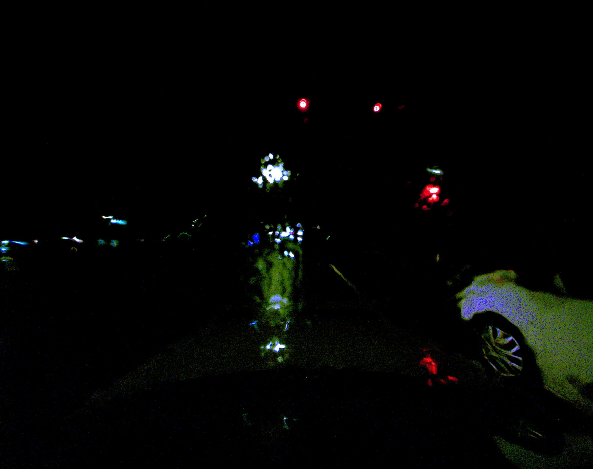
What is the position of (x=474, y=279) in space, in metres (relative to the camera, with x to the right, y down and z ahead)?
(1.93, 0.50, 2.47)

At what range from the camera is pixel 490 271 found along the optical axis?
2449mm

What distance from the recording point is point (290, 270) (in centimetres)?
925

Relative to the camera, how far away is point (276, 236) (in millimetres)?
28482

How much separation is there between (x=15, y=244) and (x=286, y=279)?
48192mm

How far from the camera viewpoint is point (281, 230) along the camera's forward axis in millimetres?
28563

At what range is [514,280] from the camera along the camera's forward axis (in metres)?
2.16

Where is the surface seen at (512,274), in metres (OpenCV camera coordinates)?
(2.09, 0.40, 2.18)

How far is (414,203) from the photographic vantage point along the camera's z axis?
18.8 meters

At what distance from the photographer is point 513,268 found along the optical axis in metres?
2.22

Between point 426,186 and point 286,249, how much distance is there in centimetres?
2061

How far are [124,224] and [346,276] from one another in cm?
1982

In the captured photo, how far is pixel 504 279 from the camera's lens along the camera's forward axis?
2.26 m

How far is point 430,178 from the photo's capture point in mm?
9217

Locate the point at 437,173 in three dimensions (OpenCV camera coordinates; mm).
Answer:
(5327, -2276, 8654)
